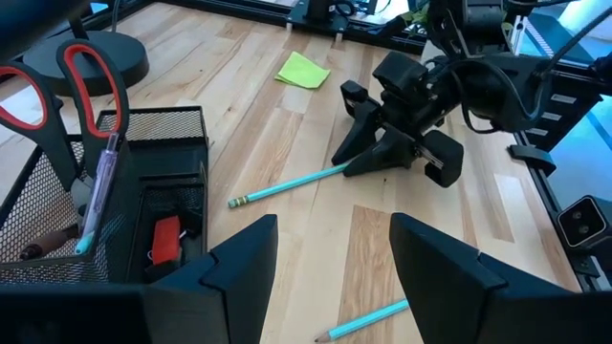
[request] How far is the purple pen at (100, 192) from my fingertips? Use a full sentence.
[reply] The purple pen at (100, 192) is located 16.6 cm from the end effector's fingertips.
[request] fingertips—the small red block at (167, 240) distance? Use a full sentence.
[reply] The small red block at (167, 240) sits 20.4 cm from the gripper's fingertips.
